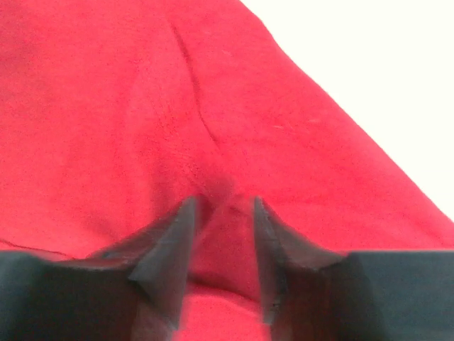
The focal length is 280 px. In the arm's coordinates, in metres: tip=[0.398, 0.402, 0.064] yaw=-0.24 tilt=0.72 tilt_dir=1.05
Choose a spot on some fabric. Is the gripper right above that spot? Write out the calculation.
Fabric: at (139, 106)
Going straight down, the gripper lands at: (212, 187)
Offset right in the picture ≈ -0.043 m
Offset up in the picture ≈ 0.052 m
Picture right, in the arm's axes = (cos(yaw), sin(yaw)) = (cos(-0.24), sin(-0.24)) = (0.971, -0.238)
Picture up, in the arm's axes = (-sin(yaw), cos(yaw)) = (0.238, 0.971)
Move = offset right * picture right + offset up * picture up = -0.043 * (0.971, -0.238) + 0.052 * (0.238, 0.971) = (-0.029, 0.061) m
Target = tip + move = (0.398, 0.402) + (-0.029, 0.061) = (0.369, 0.463) m
Distance to move = sqrt((-0.029)^2 + 0.061^2) = 0.068 m
Lined up (within 0.02 m)? 0.068 >= 0.02, so no
